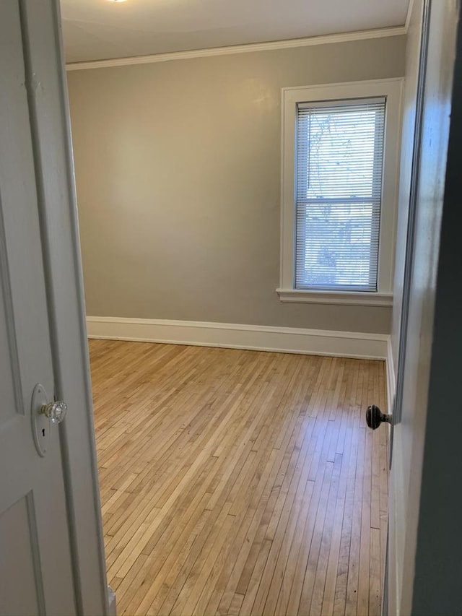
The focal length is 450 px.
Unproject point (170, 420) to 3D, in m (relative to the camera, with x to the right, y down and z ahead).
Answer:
(-0.41, 0.77, 3.06)

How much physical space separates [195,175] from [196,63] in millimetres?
969

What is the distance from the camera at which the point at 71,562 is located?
1235 millimetres

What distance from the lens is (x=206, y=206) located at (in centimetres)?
434

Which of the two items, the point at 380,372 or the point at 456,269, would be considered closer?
the point at 456,269

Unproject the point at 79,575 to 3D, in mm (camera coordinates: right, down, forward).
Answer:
(-424, 750, 1260)

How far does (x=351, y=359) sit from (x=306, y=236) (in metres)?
1.22

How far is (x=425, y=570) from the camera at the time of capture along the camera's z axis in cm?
45

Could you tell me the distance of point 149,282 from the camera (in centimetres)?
471

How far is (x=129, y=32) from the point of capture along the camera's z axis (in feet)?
11.9

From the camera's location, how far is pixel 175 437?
284 cm

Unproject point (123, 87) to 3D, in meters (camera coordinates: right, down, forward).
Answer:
(-1.04, -2.12, 4.32)

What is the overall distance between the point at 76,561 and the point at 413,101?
2.47m

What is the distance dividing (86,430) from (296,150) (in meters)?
3.36

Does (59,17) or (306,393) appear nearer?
(59,17)

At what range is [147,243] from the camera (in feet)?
15.1

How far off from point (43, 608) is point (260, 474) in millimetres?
1461

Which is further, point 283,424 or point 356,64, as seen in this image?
point 356,64

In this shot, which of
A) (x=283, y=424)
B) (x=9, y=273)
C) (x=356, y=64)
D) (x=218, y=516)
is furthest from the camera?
(x=356, y=64)

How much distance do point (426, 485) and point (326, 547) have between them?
1683 mm

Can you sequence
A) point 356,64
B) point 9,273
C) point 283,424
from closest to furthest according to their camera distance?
point 9,273, point 283,424, point 356,64

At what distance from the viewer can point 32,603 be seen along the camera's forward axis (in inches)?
42.1

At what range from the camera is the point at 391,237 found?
12.7ft
